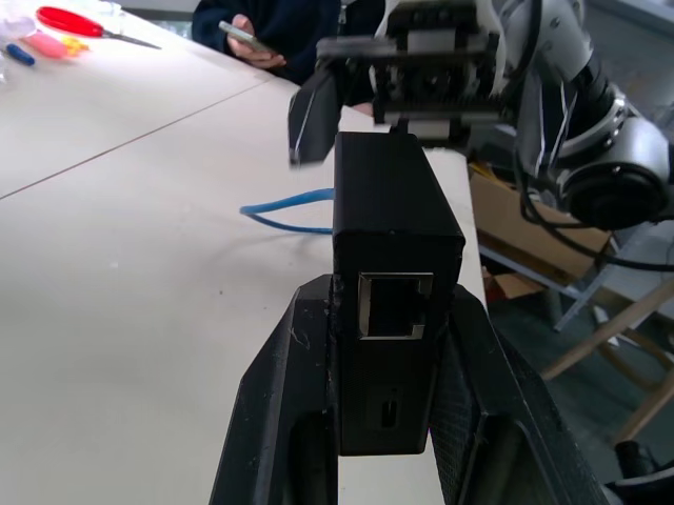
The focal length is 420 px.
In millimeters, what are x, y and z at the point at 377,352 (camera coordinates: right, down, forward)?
(7, 18, 75)

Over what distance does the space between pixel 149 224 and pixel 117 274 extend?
56mm

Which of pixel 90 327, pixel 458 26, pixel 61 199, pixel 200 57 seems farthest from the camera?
pixel 200 57

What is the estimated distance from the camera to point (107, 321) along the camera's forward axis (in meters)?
0.22

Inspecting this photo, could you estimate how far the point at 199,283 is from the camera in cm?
26.4

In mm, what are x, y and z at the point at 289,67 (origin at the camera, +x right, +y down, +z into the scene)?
(-88, -338, 753)

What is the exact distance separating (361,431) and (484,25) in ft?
0.47

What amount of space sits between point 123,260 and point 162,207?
0.07 metres

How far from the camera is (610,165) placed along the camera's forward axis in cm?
26.8

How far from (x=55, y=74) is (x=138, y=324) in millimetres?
351

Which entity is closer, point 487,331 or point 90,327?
point 487,331

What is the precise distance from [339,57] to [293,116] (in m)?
0.03

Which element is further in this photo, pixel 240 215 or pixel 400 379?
pixel 240 215

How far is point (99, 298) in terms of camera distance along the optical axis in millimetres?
229

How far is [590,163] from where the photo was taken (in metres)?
0.28

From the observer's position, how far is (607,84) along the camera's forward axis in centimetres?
26.1

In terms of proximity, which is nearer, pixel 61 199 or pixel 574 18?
pixel 574 18

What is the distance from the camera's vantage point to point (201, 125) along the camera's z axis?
1.475 feet

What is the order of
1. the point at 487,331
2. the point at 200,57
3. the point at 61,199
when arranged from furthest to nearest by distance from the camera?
the point at 200,57
the point at 61,199
the point at 487,331

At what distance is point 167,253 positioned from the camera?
276mm

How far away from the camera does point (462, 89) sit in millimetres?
150

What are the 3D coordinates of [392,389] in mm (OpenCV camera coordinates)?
(10, 26, 79)
